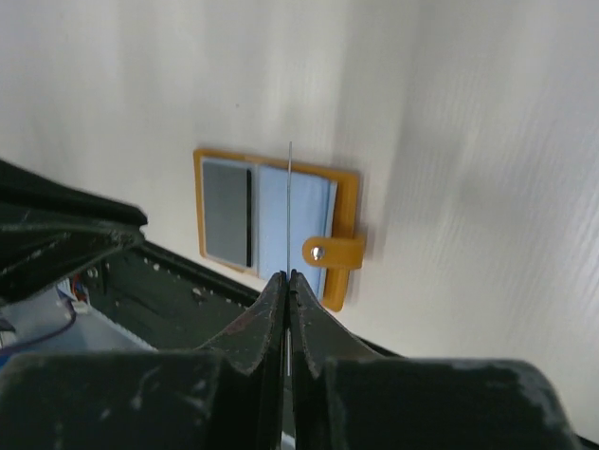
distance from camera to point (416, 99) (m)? about 0.222 meters
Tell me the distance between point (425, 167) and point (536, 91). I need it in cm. about 6.8 centimeters
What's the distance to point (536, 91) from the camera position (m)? about 0.189 meters
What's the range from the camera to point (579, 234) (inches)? about 7.7 inches
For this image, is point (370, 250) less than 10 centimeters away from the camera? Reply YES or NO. NO
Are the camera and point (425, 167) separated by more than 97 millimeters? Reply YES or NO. YES
